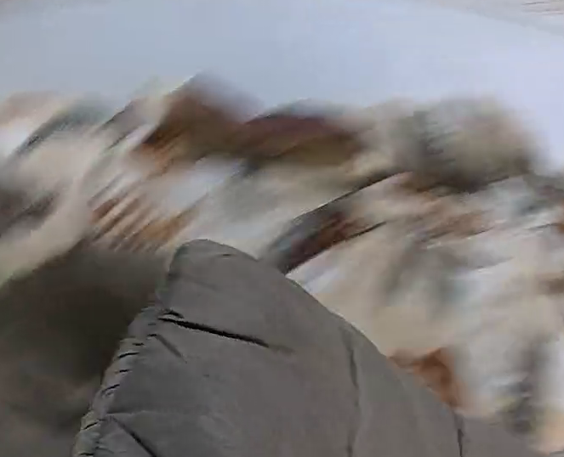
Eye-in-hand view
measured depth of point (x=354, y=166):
0.572 m.
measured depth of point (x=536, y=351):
0.475 m.
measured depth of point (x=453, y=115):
0.626 m.
